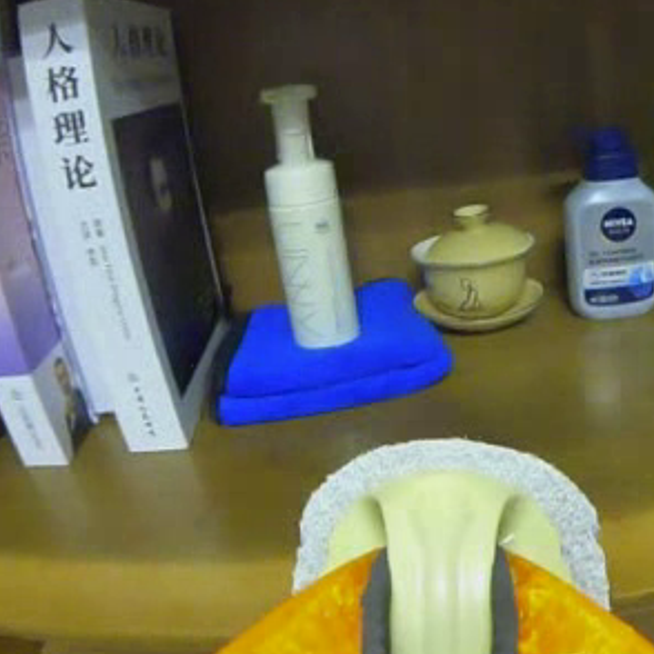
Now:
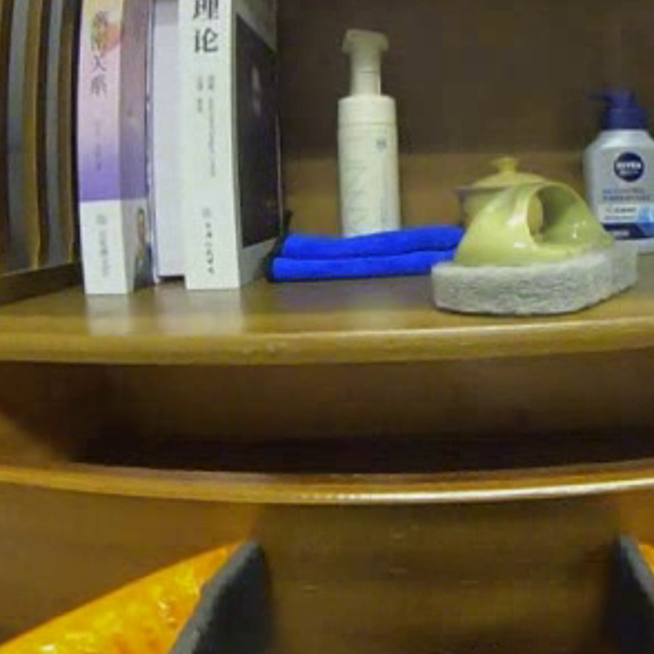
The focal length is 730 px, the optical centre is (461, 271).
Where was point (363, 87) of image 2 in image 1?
[293, 155]
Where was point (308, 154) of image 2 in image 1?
[241, 209]
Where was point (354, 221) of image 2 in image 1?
[304, 318]
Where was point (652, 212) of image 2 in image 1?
[645, 272]
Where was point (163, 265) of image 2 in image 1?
[99, 407]
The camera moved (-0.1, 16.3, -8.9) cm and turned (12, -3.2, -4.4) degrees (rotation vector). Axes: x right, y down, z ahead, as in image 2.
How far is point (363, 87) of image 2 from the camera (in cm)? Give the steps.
In image 1: (293, 155)
Lens distortion: too large to triangulate
Depth by eye ≈ 53.1 cm
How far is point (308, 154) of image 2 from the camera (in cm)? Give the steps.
In image 1: (241, 209)
Lens distortion: too large to triangulate
Depth by eye ≈ 61.9 cm
